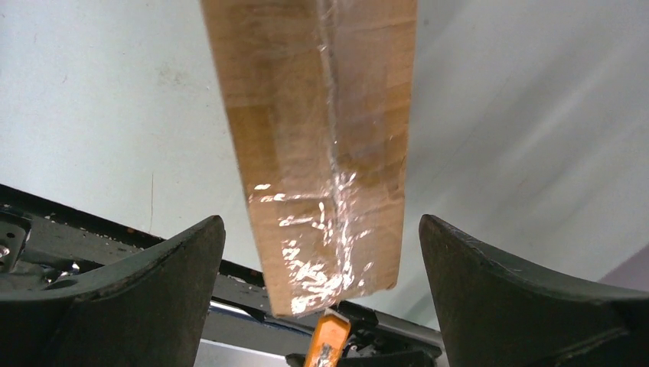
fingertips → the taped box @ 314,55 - 7.3 centimeters
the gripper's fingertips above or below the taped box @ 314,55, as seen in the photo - below
